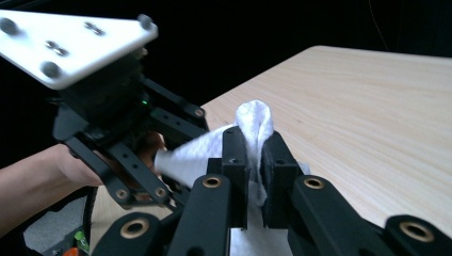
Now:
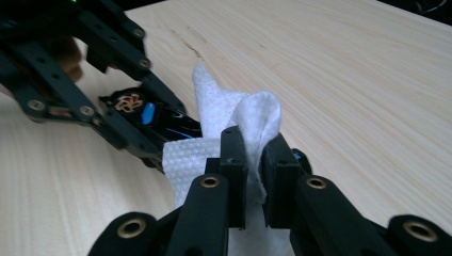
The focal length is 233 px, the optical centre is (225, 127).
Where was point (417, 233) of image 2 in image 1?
on the gripper
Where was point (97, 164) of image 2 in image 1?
hidden
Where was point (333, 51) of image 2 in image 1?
[365, 113]
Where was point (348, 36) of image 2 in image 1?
[378, 96]
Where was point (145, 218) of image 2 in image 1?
on the gripper
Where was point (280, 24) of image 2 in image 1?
[313, 97]
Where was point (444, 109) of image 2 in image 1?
out of view
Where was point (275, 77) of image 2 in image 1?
[315, 147]
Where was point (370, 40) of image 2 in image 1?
[401, 94]
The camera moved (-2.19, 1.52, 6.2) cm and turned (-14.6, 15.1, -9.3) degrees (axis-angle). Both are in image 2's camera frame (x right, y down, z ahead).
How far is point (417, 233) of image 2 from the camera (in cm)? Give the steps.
In image 1: it moves with the camera, so can't triangulate
Depth ~ 5.1 cm
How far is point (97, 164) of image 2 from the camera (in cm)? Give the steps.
In image 1: hidden, so can't triangulate
Depth ~ 19.6 cm
